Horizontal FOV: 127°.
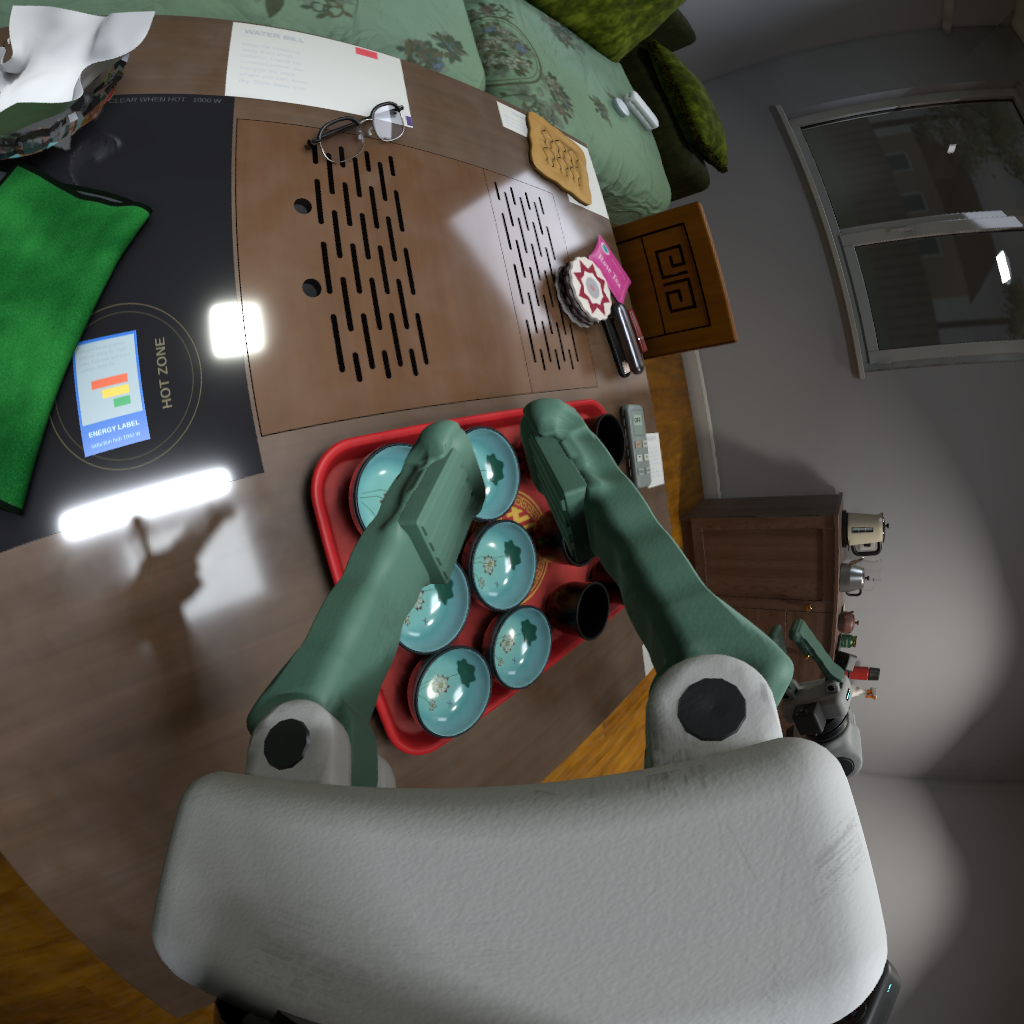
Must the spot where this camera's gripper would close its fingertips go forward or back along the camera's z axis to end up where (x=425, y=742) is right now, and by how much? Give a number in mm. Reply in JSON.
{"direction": "forward", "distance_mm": 224}

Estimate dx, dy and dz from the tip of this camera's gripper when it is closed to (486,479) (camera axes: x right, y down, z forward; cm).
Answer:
(-2.1, -1.2, 28.8)

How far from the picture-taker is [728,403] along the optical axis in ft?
7.33

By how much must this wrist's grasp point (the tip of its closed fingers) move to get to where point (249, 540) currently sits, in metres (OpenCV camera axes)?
(-0.176, 0.037, 0.144)

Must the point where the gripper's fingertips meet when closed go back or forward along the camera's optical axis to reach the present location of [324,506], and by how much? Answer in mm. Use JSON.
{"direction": "forward", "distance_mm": 168}

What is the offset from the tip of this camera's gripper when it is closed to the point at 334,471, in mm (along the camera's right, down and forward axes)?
(-129, -13, 189)

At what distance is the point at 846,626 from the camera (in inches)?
67.10

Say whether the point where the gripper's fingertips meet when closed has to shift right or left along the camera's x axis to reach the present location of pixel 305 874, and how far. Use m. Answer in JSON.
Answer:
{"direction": "left", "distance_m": 0.019}

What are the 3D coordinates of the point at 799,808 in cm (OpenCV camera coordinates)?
(2.7, 2.7, 3.1)

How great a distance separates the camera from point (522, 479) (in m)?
0.47

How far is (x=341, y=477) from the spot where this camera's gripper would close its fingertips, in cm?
23.0

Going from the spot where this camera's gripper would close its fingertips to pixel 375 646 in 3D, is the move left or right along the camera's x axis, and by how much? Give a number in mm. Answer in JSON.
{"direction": "left", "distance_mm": 25}

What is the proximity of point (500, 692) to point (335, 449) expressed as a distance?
27.3 cm

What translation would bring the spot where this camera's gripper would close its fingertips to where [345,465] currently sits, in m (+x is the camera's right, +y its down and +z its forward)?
(-0.122, -0.018, 0.196)

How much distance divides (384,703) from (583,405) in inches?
15.05

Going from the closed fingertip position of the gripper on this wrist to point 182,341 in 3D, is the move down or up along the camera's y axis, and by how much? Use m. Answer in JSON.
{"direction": "up", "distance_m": 0.097}

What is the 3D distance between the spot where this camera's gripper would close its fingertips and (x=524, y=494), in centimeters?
33.7

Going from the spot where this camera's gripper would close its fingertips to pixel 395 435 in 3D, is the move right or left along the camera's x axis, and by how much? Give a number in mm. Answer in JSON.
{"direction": "left", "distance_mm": 87}

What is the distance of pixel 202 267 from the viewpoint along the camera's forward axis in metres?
0.24
